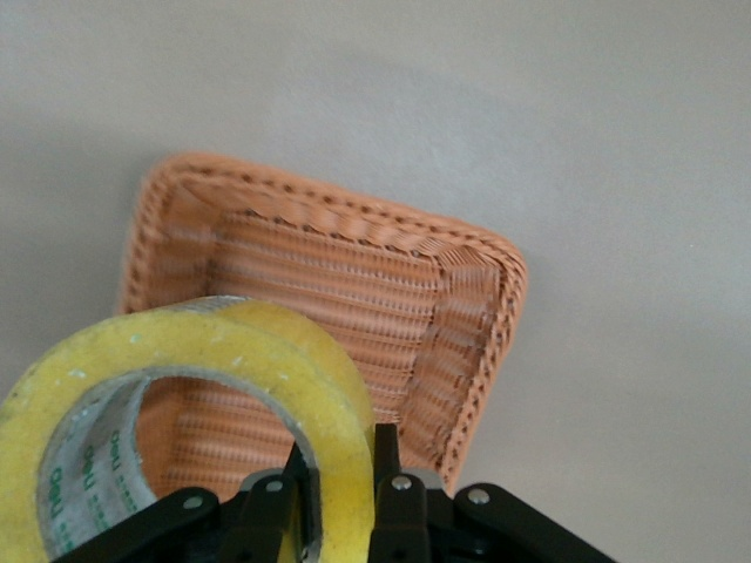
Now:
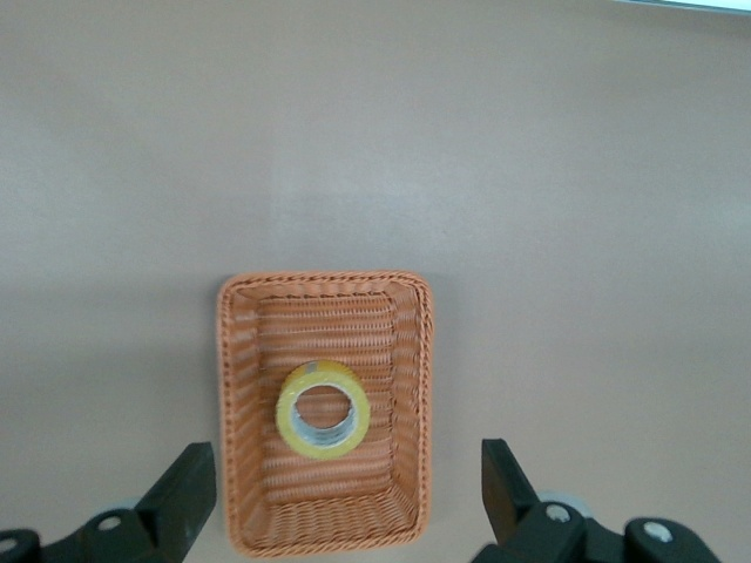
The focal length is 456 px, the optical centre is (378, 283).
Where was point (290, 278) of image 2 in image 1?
[288, 188]
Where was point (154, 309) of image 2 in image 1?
[30, 176]
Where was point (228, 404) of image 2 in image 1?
hidden
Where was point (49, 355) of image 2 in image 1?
out of view
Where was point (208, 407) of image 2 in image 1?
hidden
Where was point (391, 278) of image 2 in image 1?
[467, 240]
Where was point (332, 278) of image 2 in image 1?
[365, 210]
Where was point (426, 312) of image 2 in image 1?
[507, 313]
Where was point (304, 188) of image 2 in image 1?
[353, 36]
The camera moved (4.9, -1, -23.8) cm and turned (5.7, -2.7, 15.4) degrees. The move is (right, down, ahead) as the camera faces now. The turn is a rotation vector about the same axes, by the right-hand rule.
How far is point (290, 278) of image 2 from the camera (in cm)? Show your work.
In image 1: (288, 188)
Lens distortion: small
Without the rotation = (288, 188) rotated by (-5.7, 2.7, -15.4) degrees = (295, 258)
Disparity in y = 258 - 278 = -20 px
Pixels from centre = 258 - 283 = -25 px
Depth = (focal length * move down - pixels from centre * move ahead) / disparity = (456 * (-1) - (-25) * (-23.8)) / (-20) = (-456 - 595) / (-20) = -1051 / (-20) = 52.5 cm
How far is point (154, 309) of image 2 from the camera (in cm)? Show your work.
In image 1: (30, 176)
Lens distortion: small
Without the rotation = (30, 176) rotated by (-5.7, 2.7, -15.4) degrees = (56, 314)
Disparity in x = 56 - 154 = -98 px
Pixels from centre = 56 - 378 = -322 px
Depth = (focal length * move right - pixels from centre * move ahead) / disparity = (456 * 4.9 - (-322) * (-23.8)) / (-98) = (2234.4 - 7663.6) / (-98) = -5429.2 / (-98) = 55.4 cm
